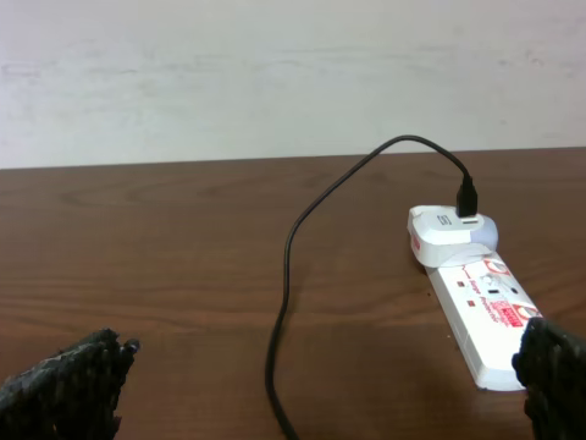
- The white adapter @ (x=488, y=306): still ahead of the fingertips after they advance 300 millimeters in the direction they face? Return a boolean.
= False
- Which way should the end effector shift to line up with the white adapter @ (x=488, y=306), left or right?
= right
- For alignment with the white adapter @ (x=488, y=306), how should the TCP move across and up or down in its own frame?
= Right 135 millimeters, down 114 millimeters
